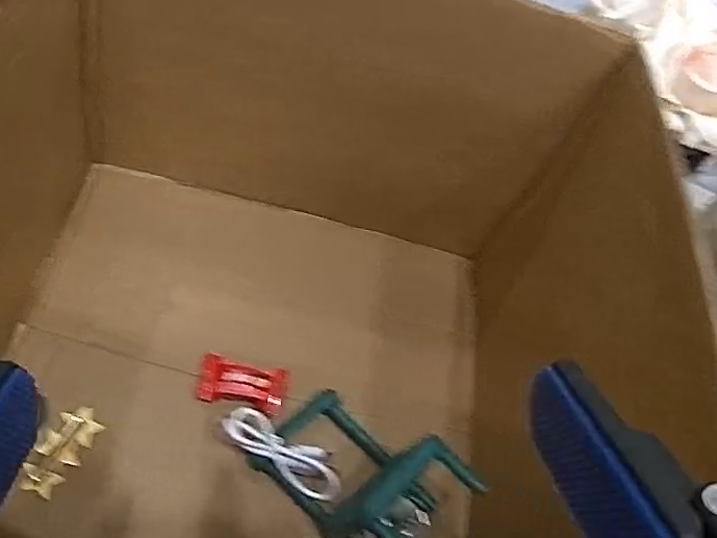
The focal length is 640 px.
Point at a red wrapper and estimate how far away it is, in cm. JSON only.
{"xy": [241, 381], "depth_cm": 34.2}
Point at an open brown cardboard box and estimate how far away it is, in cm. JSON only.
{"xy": [353, 40], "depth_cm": 32.2}
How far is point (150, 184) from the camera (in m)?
0.427
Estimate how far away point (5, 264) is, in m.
0.323
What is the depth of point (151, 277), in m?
0.386
